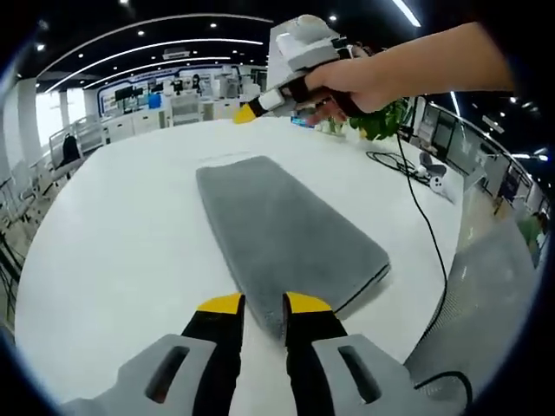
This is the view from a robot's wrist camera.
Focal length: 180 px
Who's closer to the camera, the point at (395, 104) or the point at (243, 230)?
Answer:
The point at (243, 230).
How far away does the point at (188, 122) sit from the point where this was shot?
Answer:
Approx. 218.0 centimeters.
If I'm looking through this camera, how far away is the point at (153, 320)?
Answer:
Approx. 13.8 centimeters.
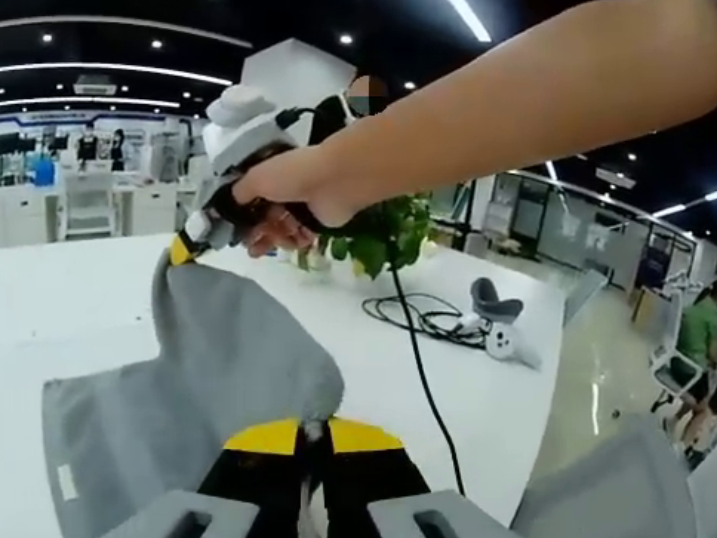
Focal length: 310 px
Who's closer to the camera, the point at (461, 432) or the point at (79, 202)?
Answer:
The point at (461, 432).
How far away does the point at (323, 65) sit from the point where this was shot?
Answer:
Approx. 320.9 centimeters.
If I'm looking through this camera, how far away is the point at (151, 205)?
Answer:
Approx. 220.6 centimeters.
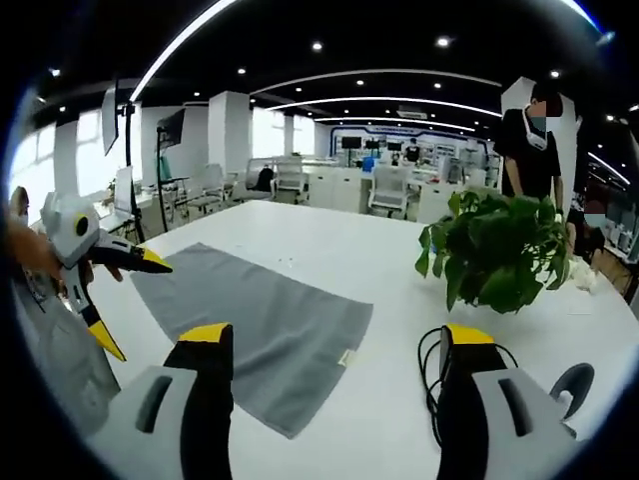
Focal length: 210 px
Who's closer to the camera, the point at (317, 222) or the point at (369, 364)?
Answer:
The point at (369, 364).
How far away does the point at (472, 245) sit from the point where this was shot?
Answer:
Approx. 32.2 centimeters.
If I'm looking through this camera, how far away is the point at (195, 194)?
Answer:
Approx. 307.4 centimeters.
